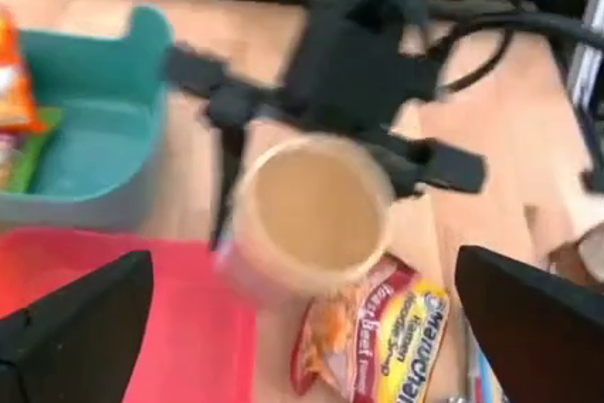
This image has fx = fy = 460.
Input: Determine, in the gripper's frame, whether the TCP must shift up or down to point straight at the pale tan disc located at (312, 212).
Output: Down.
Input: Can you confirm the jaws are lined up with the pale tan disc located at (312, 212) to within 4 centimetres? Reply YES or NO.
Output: YES.
